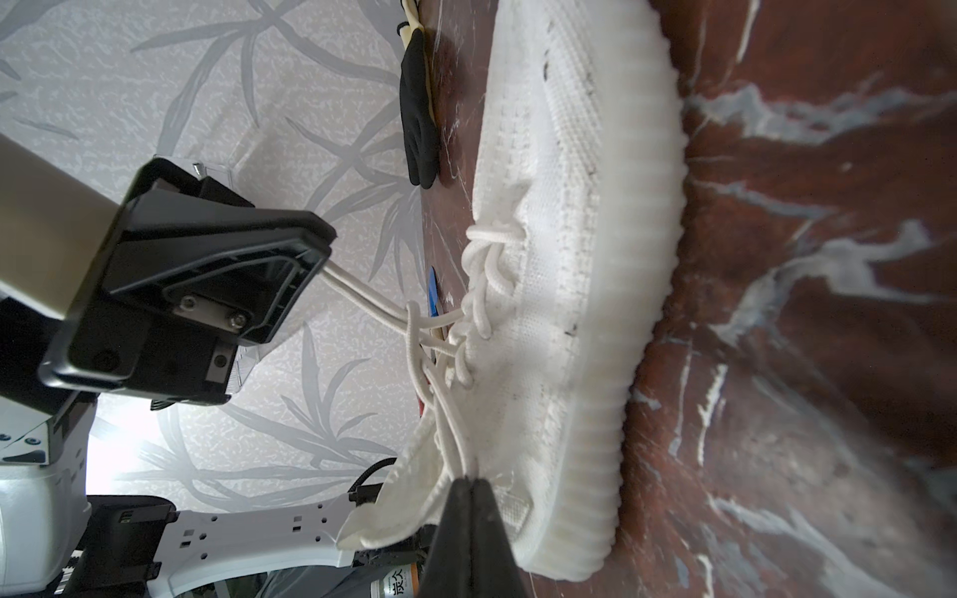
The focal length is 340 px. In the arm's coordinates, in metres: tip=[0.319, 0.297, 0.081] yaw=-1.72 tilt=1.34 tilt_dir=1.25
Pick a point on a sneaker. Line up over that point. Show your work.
Sneaker: at (569, 260)
Spot straight below the gripper: (673, 447)
Gap right in the picture ≈ -0.022 m
Gap up in the picture ≈ 0.055 m
Picture right, in the arm's axes = (cos(yaw), sin(yaw)) = (cos(-1.72), sin(-1.72)) = (-0.149, -0.989)
Picture up, in the arm's axes = (-sin(yaw), cos(yaw)) = (0.989, -0.149)
Move = gap right × picture right + gap up × picture up = -0.022 × (-0.149, -0.989) + 0.055 × (0.989, -0.149) = (0.058, 0.014) m
Target = tip + move = (0.319, 0.297) + (0.058, 0.014) = (0.377, 0.311) m
Distance to move = √(0.058² + 0.014²) = 0.060 m
Lined up before moving (within 0.02 m)? 0.060 ≥ 0.02, so no
